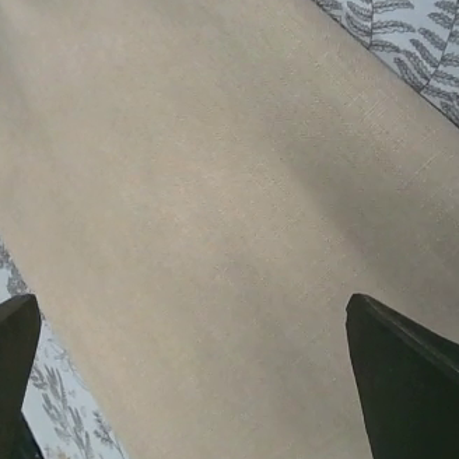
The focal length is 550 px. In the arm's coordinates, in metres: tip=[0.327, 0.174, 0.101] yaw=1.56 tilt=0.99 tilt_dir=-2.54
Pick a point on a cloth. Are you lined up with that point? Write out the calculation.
Cloth: at (193, 164)
Where the gripper would land if it went straight down: (340, 265)
Gap right in the picture ≈ -0.075 m
Gap up in the picture ≈ 0.039 m
Picture right, in the arm's axes = (cos(yaw), sin(yaw)) = (cos(1.56), sin(1.56)) = (0.011, 1.000)
Picture up, in the arm's axes = (-sin(yaw), cos(yaw)) = (-1.000, 0.011)
Move = gap right * picture right + gap up * picture up = -0.075 * (0.011, 1.000) + 0.039 * (-1.000, 0.011) = (-0.040, -0.075) m
New position = tip + move = (0.327, 0.174) + (-0.040, -0.075) = (0.287, 0.099) m
Length of the move = sqrt((-0.040)^2 + (-0.075)^2) = 0.085 m
Lined up (within 0.02 m)? 0.085 >= 0.02, so no
